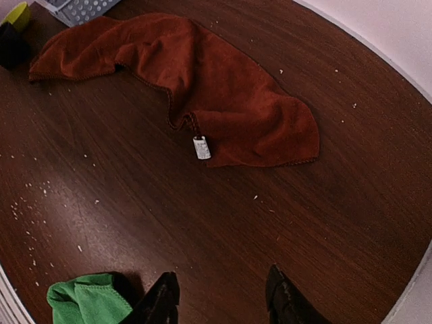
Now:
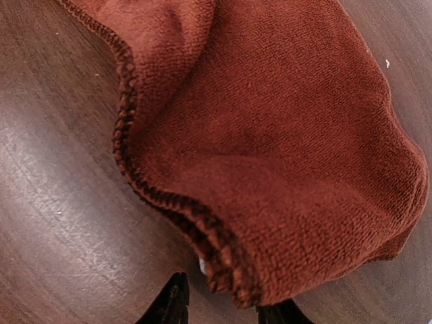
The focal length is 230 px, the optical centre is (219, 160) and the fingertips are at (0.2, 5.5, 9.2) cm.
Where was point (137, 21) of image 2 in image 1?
[170, 82]
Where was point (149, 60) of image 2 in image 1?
[176, 92]
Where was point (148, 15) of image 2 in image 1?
[173, 80]
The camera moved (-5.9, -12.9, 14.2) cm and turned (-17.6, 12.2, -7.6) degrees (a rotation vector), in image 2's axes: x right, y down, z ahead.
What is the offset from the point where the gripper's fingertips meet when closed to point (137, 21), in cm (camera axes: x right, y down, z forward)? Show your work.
Same point in image 1: (170, 82)
Lens distortion: too large to triangulate
Estimated depth ≈ 7.7 cm
Right of the camera ≈ -3.3 cm
Down from the camera ≈ -5.7 cm
From the fingertips = (right, down, depth) - fingertips = (-3.3, -5.7, 7.7) - (0.2, 5.5, 9.2) = (-3.5, -11.2, -1.5) cm
Would closing now pinch that exact spot? no
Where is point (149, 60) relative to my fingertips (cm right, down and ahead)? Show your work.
Same point in image 1: (176, 92)
Lens distortion: large, but it mostly cancels out here
Without the rotation = (176, 92) rotated by (17.6, -12.2, 7.6) degrees = (127, -15)
Shift in y = -15 - 60 = -75 px
Pixels from centre = -15 - 160 = -175 px
Depth = (focal length * move down - pixels from centre * move ahead) / shift = (230 * (-12.9) - (-175) * 14.2) / (-75) = (-2967 - (-2485)) / (-75) = -482 / (-75) = 6.4 cm
Right of the camera ≈ -2.2 cm
Down from the camera ≈ -3.1 cm
From the fingertips = (right, down, depth) - fingertips = (-2.2, -3.1, 6.4) - (0.2, 5.5, 9.2) = (-2.4, -8.6, -2.8) cm
Would closing now pinch that exact spot? no
